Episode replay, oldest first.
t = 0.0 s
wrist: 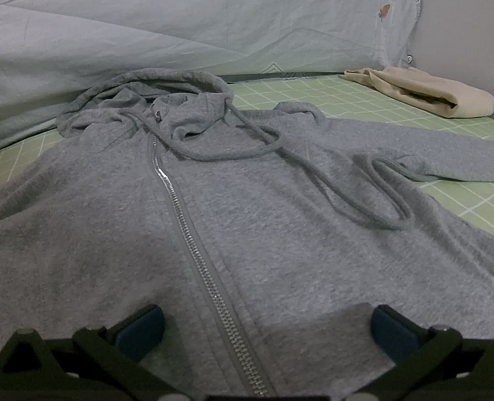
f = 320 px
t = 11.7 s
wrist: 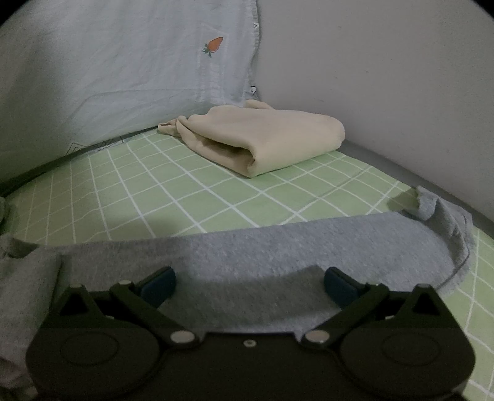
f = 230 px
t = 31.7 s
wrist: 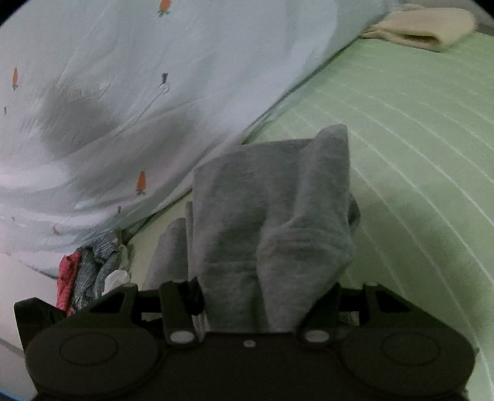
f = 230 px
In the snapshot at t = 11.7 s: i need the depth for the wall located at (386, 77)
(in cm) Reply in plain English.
26.5cm or so.
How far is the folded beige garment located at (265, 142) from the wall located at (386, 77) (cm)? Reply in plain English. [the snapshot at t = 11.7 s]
About 23.3cm, straight-line.
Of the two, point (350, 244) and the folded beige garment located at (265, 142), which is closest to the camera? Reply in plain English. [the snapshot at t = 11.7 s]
Pretty sure it's point (350, 244).
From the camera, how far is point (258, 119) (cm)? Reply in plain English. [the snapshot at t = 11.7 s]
Maybe 30.4cm.
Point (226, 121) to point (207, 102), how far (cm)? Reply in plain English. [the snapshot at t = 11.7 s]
The distance is about 17.0cm.
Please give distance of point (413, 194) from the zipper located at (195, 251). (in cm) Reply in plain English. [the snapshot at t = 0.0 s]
Straight line: 15.7cm.
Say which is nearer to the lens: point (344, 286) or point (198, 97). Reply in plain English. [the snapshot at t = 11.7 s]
Point (344, 286) is nearer.
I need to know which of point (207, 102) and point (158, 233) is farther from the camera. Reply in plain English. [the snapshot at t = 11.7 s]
Point (207, 102) lies farther out.
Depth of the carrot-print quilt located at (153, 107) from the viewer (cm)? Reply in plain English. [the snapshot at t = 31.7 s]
I'd say 47.3cm.
